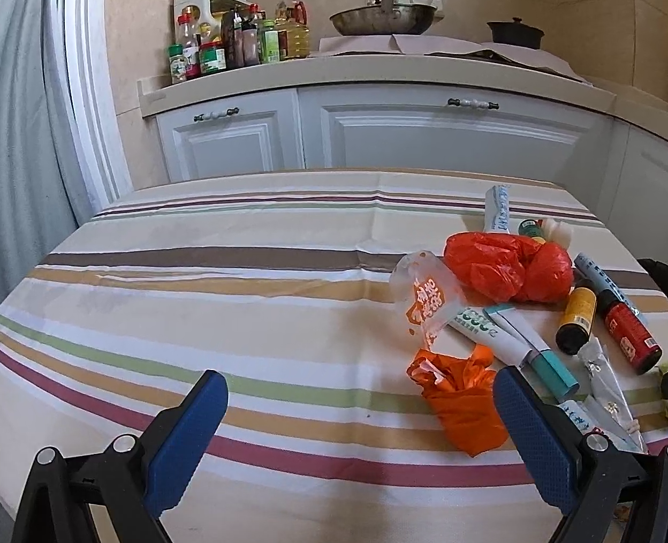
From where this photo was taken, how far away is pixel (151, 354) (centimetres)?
Close to 19.9 centimetres.
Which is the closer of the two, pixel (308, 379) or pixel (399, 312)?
Going with pixel (308, 379).
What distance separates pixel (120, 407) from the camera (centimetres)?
About 16.2 centimetres.
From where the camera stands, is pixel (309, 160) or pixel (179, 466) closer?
Pixel (179, 466) is nearer.
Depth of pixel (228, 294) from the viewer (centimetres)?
Around 24.8 centimetres.
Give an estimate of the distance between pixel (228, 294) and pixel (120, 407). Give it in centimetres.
~12.1 centimetres
